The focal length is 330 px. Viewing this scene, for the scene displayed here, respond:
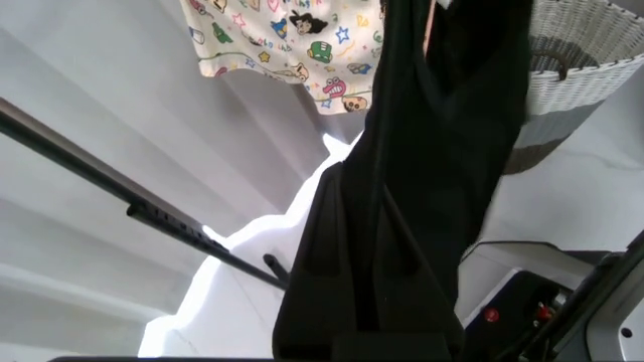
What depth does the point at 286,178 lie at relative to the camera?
1249 mm

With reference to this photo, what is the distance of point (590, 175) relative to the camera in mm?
1059

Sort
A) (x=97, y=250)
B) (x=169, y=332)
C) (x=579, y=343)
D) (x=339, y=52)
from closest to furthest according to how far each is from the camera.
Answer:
(x=579, y=343)
(x=339, y=52)
(x=97, y=250)
(x=169, y=332)

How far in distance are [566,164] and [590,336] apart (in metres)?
1.013

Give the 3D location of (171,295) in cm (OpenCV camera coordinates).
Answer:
(-54.1, 39.7, 118.0)

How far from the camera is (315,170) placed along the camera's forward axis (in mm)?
1346

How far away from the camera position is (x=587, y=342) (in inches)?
11.37

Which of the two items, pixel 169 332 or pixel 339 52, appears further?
pixel 169 332

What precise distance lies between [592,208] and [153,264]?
4.596 feet

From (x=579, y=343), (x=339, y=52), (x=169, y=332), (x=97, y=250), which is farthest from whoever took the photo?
(x=169, y=332)

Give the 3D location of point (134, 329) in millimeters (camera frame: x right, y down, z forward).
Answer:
(-643, 496, 1120)

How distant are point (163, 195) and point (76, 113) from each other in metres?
0.320

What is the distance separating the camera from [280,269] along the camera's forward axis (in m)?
1.230

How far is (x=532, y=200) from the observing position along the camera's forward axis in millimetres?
1067

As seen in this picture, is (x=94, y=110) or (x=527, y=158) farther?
(x=527, y=158)

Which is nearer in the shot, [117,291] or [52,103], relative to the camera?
[52,103]

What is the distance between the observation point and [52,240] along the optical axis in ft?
2.638

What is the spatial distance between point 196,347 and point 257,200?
0.586 m

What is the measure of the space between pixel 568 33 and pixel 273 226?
115.2 cm

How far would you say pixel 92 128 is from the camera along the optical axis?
28.74 inches

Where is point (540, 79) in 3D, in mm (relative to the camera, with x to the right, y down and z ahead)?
(515, -248, 760)

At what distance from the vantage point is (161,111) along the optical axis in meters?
0.802

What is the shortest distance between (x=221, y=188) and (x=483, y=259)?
785 millimetres
